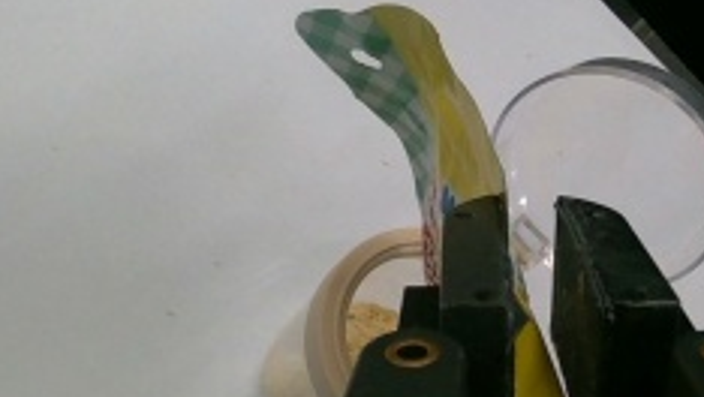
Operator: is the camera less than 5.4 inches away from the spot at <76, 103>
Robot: no
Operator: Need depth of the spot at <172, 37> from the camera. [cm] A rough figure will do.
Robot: Roughly 35 centimeters.
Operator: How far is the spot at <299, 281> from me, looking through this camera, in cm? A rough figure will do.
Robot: 31 centimeters from the camera.
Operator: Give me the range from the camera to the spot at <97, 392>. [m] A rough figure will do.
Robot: Roughly 0.27 meters from the viewpoint.
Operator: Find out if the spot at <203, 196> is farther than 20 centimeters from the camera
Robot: yes
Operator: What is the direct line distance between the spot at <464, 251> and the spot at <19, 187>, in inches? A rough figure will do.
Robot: Approximately 10 inches.
